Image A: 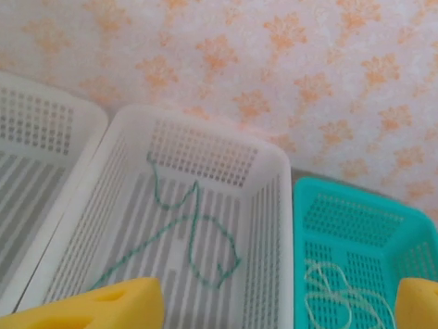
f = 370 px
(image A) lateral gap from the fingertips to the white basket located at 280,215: 0.3 cm right
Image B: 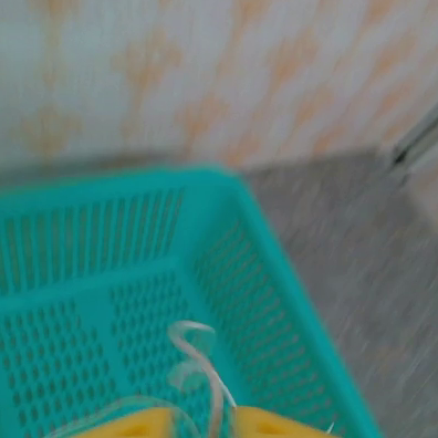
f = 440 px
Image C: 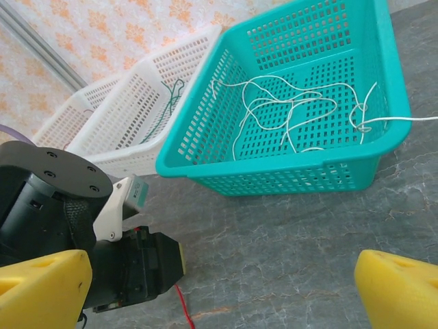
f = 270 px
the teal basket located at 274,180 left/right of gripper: Right
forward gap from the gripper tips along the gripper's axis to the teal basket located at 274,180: 18.5 cm
